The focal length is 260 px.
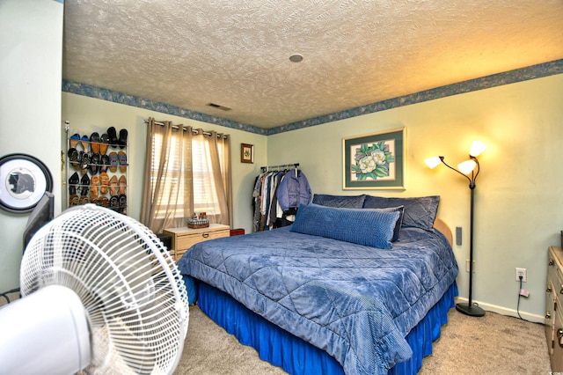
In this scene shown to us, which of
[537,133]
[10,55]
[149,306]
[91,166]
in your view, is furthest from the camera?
[91,166]

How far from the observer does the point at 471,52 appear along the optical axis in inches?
80.4

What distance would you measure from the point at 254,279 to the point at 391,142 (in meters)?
2.34

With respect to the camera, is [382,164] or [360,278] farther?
[382,164]

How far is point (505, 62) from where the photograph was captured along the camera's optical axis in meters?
2.21

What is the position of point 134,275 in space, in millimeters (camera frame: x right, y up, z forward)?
(-311, -187, 545)

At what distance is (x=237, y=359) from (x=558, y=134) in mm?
3087

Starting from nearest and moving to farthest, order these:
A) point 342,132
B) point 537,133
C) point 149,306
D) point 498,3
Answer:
point 149,306, point 498,3, point 537,133, point 342,132

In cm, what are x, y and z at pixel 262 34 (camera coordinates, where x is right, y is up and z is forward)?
(-13, 108, 183)

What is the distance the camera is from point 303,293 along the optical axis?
1.40m

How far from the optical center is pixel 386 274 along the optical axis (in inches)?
57.7

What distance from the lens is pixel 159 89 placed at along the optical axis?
2.81 meters

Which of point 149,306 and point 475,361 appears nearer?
point 149,306

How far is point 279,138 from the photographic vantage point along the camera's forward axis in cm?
437

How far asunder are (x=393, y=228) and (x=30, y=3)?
2.72 metres

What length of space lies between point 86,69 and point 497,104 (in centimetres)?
384

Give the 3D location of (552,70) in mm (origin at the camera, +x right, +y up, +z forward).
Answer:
(2306, 990, 2191)

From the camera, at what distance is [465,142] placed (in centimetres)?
259

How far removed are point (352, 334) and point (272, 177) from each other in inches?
116

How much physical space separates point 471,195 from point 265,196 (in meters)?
2.53

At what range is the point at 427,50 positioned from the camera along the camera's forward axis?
2.03m

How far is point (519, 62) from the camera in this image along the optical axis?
7.25ft

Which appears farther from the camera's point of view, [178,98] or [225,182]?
[225,182]
